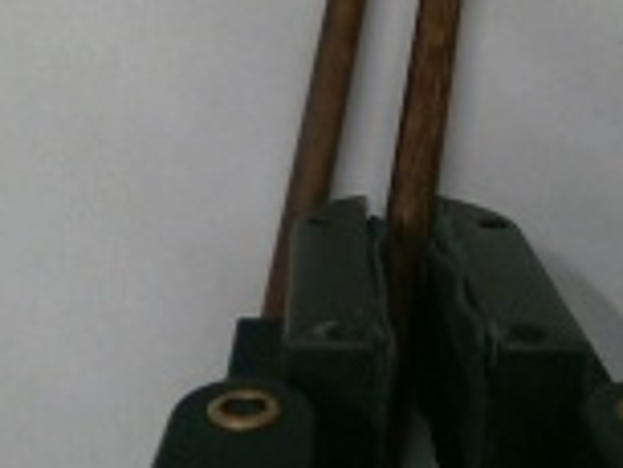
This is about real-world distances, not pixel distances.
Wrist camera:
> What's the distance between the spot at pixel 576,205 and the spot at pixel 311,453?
6.3 cm
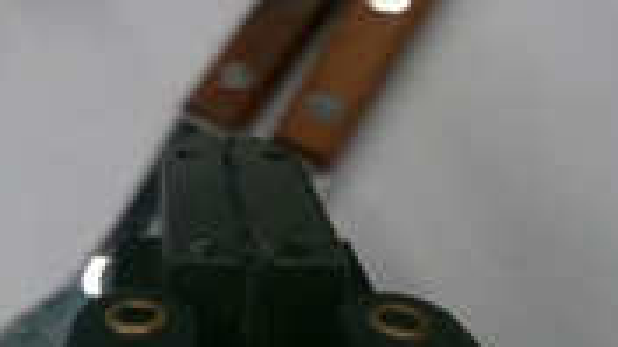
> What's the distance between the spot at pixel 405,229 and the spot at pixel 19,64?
8.8 cm
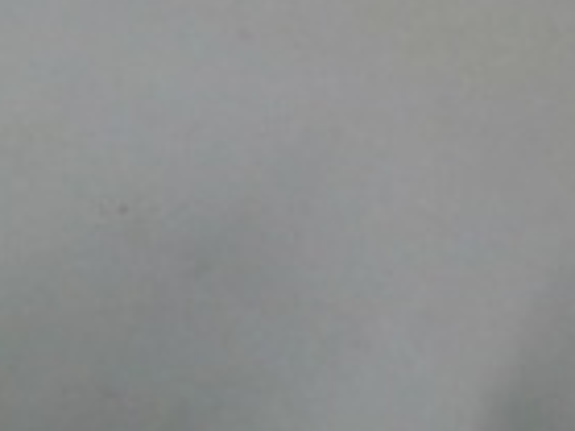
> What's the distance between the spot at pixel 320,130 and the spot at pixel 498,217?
3.7 cm
